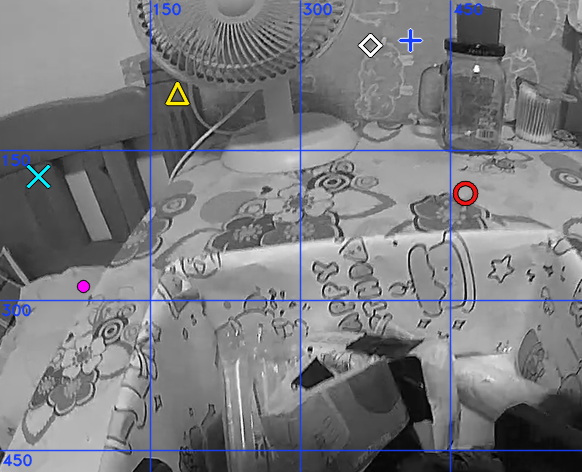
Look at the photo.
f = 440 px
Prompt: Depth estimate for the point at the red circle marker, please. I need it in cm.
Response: The distance from the camera to the point at the red circle marker is 42.7 cm.

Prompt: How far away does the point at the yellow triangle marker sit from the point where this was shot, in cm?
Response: The point at the yellow triangle marker lies at roughly 62.3 cm from the camera.

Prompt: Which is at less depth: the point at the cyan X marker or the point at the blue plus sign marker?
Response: From the camera's viewpoint, the closer of the point at the cyan X marker and the point at the blue plus sign marker is the point at the blue plus sign marker.

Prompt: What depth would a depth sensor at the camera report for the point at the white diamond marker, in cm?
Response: The distance from the camera to the point at the white diamond marker comes out to 59.2 cm.

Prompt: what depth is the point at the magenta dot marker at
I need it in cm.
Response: The camera sees the point at the magenta dot marker at a depth of 52.0 cm.

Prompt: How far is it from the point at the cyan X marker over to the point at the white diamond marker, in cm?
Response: The actual distance between the point at the cyan X marker and the point at the white diamond marker is close to 62.1 cm.

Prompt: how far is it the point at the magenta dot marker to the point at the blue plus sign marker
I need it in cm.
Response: The estimated distance from the point at the blue plus sign marker to the point at the magenta dot marker is 55.0 cm.

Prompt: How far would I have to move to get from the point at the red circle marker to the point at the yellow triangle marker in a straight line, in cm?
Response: The estimated distance from the point at the yellow triangle marker to the point at the red circle marker is 43.3 cm.

